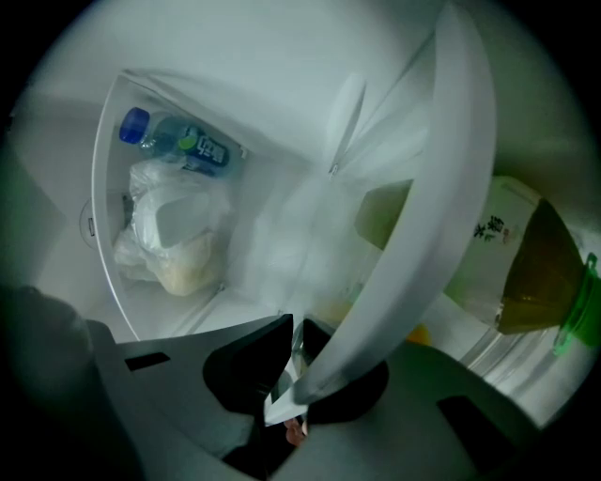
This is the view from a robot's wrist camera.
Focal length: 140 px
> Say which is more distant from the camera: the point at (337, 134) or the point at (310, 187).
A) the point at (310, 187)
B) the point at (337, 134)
A) the point at (310, 187)
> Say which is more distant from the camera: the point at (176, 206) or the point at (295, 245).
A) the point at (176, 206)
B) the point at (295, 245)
B) the point at (295, 245)
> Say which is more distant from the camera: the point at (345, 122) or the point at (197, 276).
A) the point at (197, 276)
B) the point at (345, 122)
A) the point at (197, 276)
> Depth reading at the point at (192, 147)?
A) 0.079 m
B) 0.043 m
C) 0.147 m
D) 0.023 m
C) 0.147 m
